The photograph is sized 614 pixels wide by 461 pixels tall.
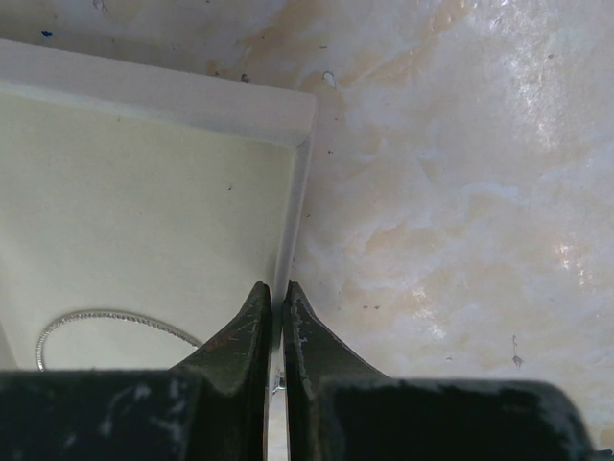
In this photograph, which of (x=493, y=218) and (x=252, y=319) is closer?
(x=252, y=319)

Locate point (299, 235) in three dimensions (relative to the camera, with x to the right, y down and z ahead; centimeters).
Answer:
(-0.3, 0.2, 18.4)

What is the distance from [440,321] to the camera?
199 mm

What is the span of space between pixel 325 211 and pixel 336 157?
25 millimetres

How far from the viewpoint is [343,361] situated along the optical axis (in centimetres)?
8.0

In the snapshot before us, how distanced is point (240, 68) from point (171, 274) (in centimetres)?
8.0

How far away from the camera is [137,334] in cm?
18.1

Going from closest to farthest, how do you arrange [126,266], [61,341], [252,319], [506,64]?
[252,319]
[506,64]
[126,266]
[61,341]

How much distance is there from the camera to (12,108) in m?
0.127

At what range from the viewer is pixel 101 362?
0.645ft

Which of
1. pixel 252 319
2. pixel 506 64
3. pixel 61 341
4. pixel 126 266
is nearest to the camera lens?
pixel 252 319

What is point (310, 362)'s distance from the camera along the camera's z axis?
79mm

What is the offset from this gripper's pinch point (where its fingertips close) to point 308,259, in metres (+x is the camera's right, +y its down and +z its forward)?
(0.010, -0.008, 0.042)

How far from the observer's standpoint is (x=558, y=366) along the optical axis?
20.5 cm

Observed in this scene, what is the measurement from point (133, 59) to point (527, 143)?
14.5 centimetres

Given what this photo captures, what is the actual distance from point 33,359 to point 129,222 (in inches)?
4.51

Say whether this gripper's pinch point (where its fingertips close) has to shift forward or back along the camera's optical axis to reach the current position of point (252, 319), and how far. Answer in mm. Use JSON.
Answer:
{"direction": "back", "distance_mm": 44}

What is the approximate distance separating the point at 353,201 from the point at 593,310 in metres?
0.117

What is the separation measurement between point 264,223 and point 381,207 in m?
0.053

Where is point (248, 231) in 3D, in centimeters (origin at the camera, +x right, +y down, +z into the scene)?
(-2.0, 0.1, 14.4)

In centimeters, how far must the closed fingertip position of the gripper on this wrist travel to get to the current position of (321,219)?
4.2

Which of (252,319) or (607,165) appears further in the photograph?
(607,165)

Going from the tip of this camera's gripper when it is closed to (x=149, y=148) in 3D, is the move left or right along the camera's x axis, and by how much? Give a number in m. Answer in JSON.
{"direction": "left", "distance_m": 0.040}

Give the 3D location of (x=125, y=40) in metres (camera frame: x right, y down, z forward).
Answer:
(-0.066, -0.069, 0.147)

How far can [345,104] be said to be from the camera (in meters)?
0.150

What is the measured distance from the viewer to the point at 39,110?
0.415 feet
